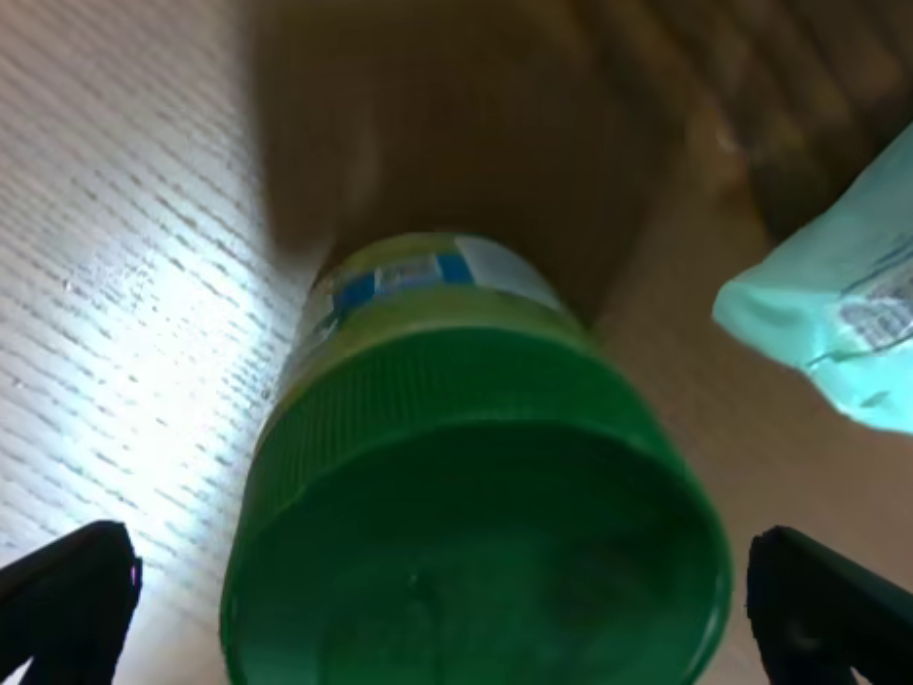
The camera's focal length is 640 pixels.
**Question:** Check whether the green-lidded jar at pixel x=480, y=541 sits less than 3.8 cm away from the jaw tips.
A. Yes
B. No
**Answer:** A

